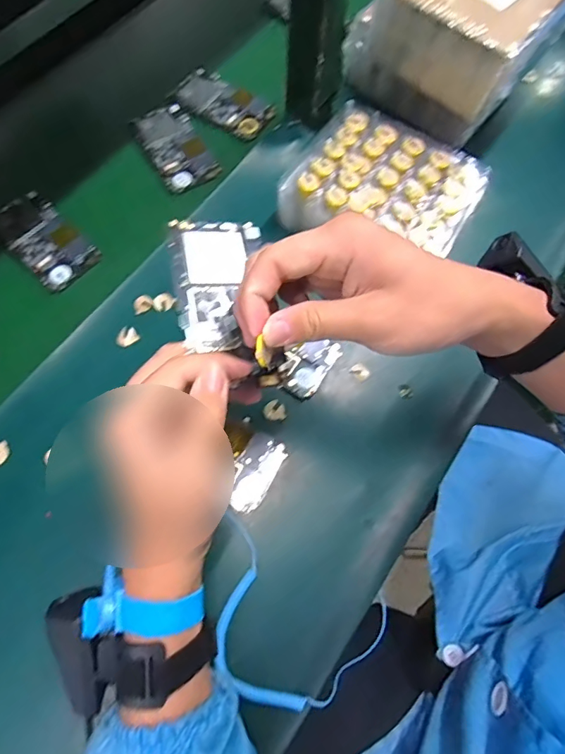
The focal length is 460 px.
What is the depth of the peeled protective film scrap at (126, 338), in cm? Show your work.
Edge pixels: (116, 344), (136, 330)
Actual size ≈ 2.3 cm
Apparent size = √((136 - 116)² + (344 - 330)²) = 24 px
Depth = focal length × actual size / apparent size = 460 × 2.3 / 24 = 44.1 cm
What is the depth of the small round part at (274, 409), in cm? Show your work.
Edge pixels: (262, 410), (286, 410)
Actual size ≈ 2.1 cm
Apparent size = 286 - 262 = 24 px
Depth = focal length × actual size / apparent size = 460 × 2.1 / 24 = 40.2 cm
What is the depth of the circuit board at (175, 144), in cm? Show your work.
Edge pixels: (150, 110), (198, 185)
Actual size ≈ 10.3 cm
Apparent size = √((198 - 150)² + (185 - 110)²) = 89 px
Depth = focal length × actual size / apparent size = 460 × 10.3 / 89 = 53.2 cm
